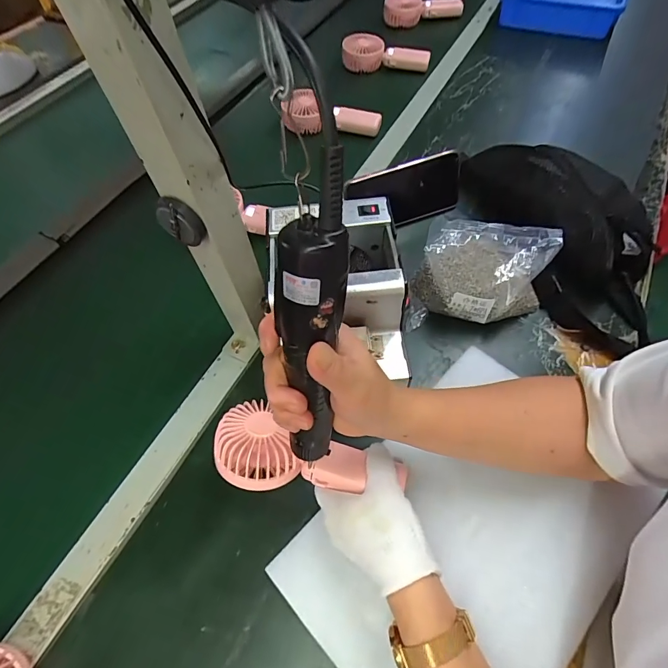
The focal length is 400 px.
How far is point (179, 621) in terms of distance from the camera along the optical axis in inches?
13.88

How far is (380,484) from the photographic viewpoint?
13.02 inches

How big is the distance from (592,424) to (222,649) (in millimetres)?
366

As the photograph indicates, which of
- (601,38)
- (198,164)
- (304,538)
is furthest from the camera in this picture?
(601,38)

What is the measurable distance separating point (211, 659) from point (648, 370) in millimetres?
426

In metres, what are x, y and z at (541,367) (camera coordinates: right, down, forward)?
(0.241, 0.039, 0.460)

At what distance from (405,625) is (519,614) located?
12.7 cm

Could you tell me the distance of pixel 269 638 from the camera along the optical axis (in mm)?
342

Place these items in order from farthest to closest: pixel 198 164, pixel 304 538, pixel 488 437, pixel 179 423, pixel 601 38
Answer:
pixel 601 38 > pixel 179 423 > pixel 304 538 > pixel 488 437 > pixel 198 164

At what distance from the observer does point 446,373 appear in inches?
17.89

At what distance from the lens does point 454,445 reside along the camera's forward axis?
331 mm

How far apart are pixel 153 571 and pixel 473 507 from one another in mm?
311

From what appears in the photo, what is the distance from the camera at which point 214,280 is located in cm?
40.1

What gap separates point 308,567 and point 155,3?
0.425m

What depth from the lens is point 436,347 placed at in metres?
0.480

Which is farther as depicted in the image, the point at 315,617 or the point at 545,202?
the point at 545,202

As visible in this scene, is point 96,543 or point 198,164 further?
point 96,543

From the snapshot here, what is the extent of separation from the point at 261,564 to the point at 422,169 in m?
0.522

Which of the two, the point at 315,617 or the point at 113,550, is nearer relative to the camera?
the point at 315,617

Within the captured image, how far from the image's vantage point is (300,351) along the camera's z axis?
0.858 ft

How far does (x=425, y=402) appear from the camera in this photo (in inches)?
12.41

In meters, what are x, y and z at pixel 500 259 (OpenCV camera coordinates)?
(0.203, -0.091, 0.483)

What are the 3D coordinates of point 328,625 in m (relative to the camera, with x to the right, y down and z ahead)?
(-0.005, 0.247, 0.337)
